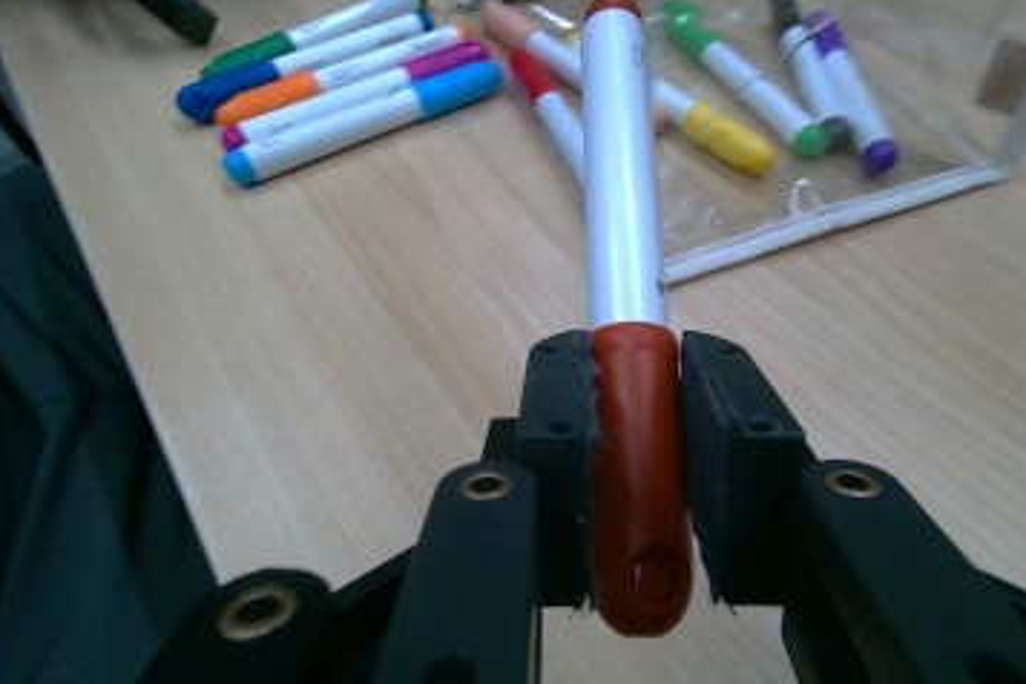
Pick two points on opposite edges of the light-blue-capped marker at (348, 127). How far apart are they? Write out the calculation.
Physical size: about 13.3 cm
Endpoints: (227, 173), (499, 71)
Apparent size = sqrt((499 - 227)^2 + (173 - 71)^2) = 290 px
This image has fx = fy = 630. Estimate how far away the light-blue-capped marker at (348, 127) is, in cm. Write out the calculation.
Distance = focal length * physical size / apparent size = 630 * 13.3 / 290 = 28.9 cm
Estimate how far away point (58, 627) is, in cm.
23.3
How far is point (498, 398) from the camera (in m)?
0.212
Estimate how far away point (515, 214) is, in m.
0.266
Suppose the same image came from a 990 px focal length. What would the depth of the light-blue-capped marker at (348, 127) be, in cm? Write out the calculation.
Distance = focal length * physical size / apparent size = 990 * 13.3 / 290 = 45.4 cm
